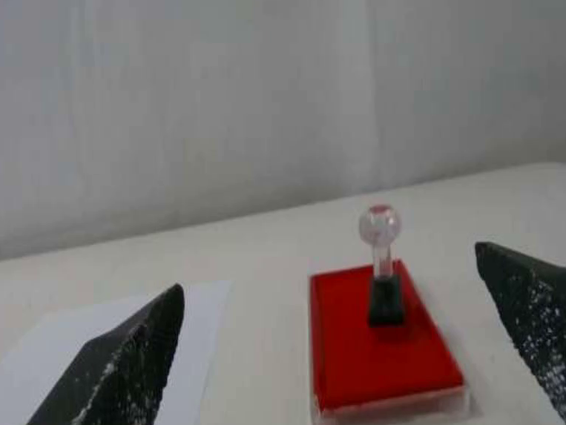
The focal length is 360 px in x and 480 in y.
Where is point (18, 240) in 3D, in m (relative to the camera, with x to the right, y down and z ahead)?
(-0.439, 0.035, 0.624)

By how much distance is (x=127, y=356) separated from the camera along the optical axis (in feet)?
0.288

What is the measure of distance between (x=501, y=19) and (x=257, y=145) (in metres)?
0.385

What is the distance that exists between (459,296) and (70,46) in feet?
1.905

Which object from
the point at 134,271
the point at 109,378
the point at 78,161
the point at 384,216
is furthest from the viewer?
the point at 78,161

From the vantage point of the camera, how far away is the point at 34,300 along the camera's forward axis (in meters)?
0.448

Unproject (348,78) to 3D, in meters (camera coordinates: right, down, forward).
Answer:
(0.098, -0.150, 0.532)

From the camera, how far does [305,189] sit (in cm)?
58.1

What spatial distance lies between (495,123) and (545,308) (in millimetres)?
530

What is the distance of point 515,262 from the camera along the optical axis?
0.100m

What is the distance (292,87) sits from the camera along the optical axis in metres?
0.543

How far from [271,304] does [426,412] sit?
17.1cm

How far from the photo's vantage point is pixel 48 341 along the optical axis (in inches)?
14.35

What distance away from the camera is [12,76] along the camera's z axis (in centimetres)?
57.0

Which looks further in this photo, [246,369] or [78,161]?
[78,161]

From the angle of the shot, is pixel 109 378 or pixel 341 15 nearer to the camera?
pixel 109 378

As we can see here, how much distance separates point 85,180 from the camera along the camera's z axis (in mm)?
603

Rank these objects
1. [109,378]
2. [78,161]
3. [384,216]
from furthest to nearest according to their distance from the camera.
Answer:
[78,161] > [384,216] > [109,378]

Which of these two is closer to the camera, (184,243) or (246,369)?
(246,369)

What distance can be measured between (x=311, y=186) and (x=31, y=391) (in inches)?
15.67

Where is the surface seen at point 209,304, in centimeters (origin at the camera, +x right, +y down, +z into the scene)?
(-7.4, 7.0, 36.9)

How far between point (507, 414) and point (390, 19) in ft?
1.405

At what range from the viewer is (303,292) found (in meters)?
0.357
